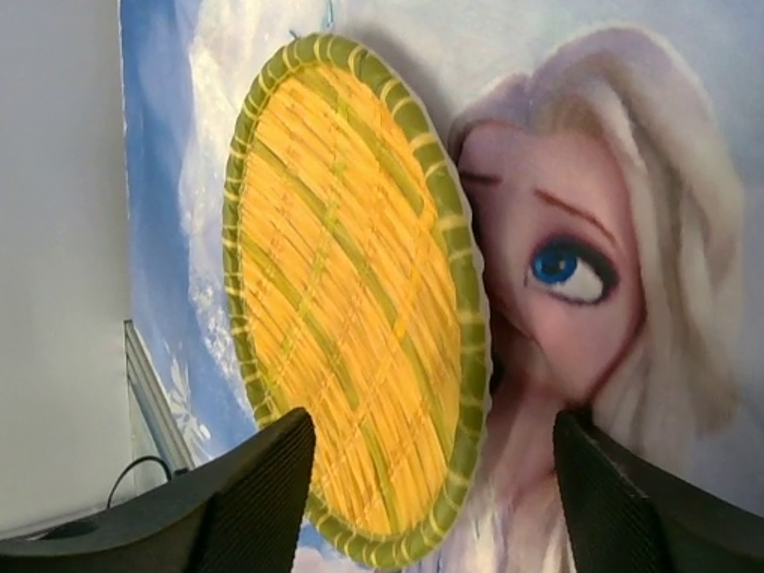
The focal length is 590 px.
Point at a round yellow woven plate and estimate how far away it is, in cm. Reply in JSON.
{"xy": [357, 300], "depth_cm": 21.0}
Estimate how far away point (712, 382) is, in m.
0.113
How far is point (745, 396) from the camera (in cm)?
10.8
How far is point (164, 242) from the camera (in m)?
0.431
